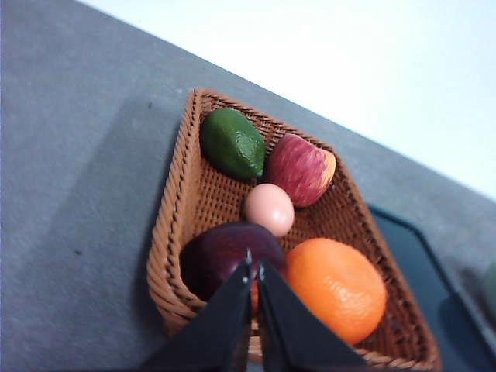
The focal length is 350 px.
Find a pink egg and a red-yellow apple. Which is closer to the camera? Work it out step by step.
Pink egg: at (269, 208), depth ≈ 30.1 cm
Red-yellow apple: at (300, 168), depth ≈ 34.8 cm
Comparison: 30.1 < 34.8
Answer: pink egg
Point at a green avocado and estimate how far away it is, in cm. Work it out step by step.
Pixel: (232, 143)
Opposite edges: (204, 118), (262, 172)
Apparent size = sqrt((262 - 204)^2 + (172 - 118)^2) = 79 px
Actual size ≈ 8.1 cm
Distance from the camera = focal length * actual size / apparent size = 350 * 8.1 / 79 = 35.9 cm
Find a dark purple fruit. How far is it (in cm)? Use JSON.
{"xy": [225, 256], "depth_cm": 20.1}
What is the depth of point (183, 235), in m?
0.216
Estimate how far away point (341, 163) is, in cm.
41.6
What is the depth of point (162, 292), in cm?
16.6
